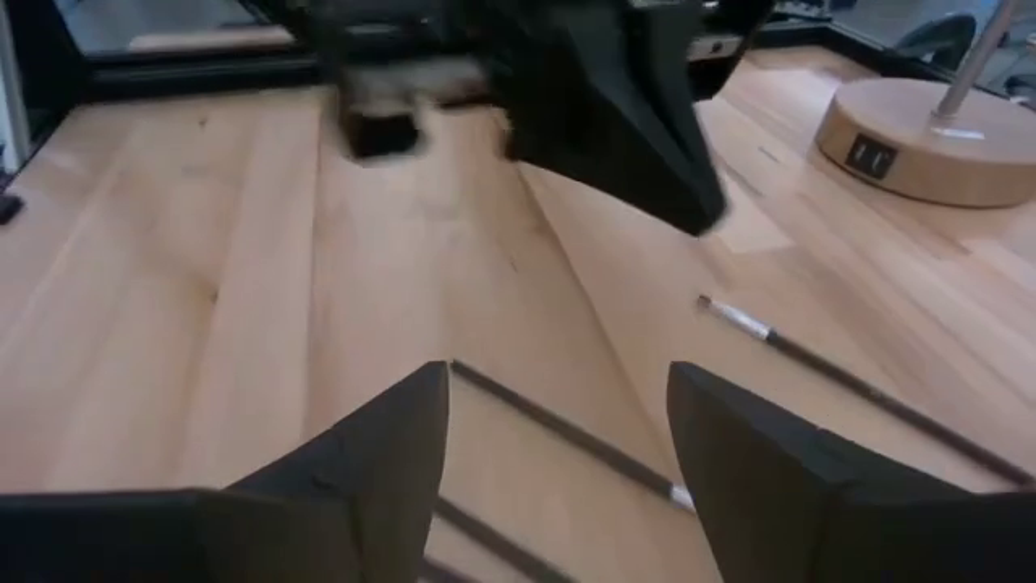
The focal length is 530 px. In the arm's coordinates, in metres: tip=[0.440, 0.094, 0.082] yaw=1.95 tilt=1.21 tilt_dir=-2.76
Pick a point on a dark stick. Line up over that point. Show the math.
Dark stick: pixel (551, 423)
Where the gripper would land: (548, 571)
Error right in the picture ≈ 0.004 m
Error up in the picture ≈ 0.056 m
Picture right, in the arm's axes = (cos(yaw), sin(yaw)) = (cos(1.95), sin(1.95)) = (-0.370, 0.929)
Picture up, in the arm's axes = (-sin(yaw), cos(yaw)) = (-0.929, -0.370)
Move = error right × picture right + error up × picture up = 0.004 × (-0.370, 0.929) + 0.056 × (-0.929, -0.370) = (-0.054, -0.017) m
New position = tip + move = (0.440, 0.094) + (-0.054, -0.017) = (0.386, 0.077) m
Length of the move = √((-0.054)² + (-0.017)²) = 0.057 m
Lined up already (within 0.02 m)? 0.057 ≥ 0.02, so no
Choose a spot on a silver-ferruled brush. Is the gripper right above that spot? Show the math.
Silver-ferruled brush: pixel (827, 370)
Where the gripper would land: (548, 571)
Error right in the picture ≈ 0.131 m
Error up in the picture ≈ 0.087 m
Picture right, in the arm's axes = (cos(yaw), sin(yaw)) = (cos(1.95), sin(1.95)) = (-0.370, 0.929)
Picture up, in the arm's axes = (-sin(yaw), cos(yaw)) = (-0.929, -0.370)
Move = error right × picture right + error up × picture up = 0.131 × (-0.370, 0.929) + 0.087 × (-0.929, -0.370) = (-0.129, 0.090) m
New position = tip + move = (0.440, 0.094) + (-0.129, 0.090) = (0.311, 0.184) m
Length of the move = √((-0.129)² + 0.090²) = 0.157 m
Lined up (within 0.02 m)? 0.157 ≥ 0.02, so no
